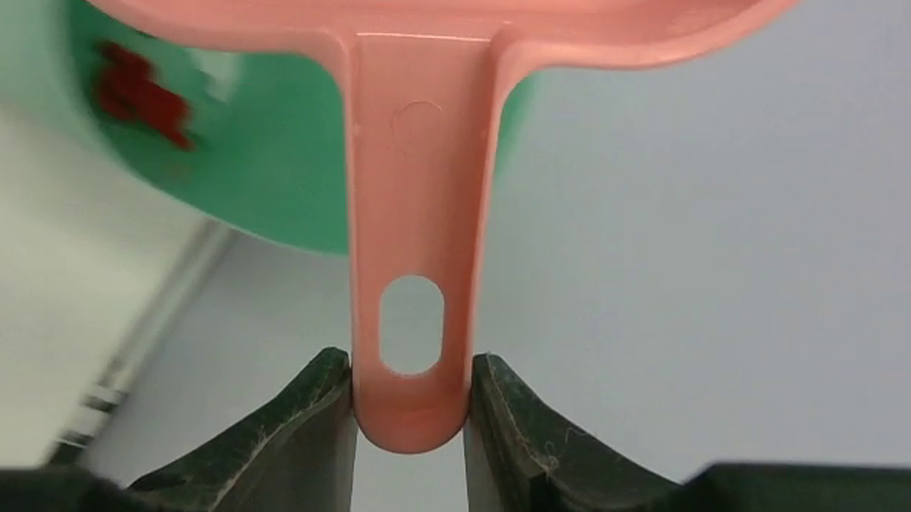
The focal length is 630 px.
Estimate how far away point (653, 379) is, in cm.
32.4
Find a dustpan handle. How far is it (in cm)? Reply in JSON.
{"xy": [424, 102], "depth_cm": 11.1}
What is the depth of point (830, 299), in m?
0.296
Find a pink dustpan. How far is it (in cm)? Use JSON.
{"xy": [428, 22], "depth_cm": 11.1}
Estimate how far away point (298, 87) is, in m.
0.406
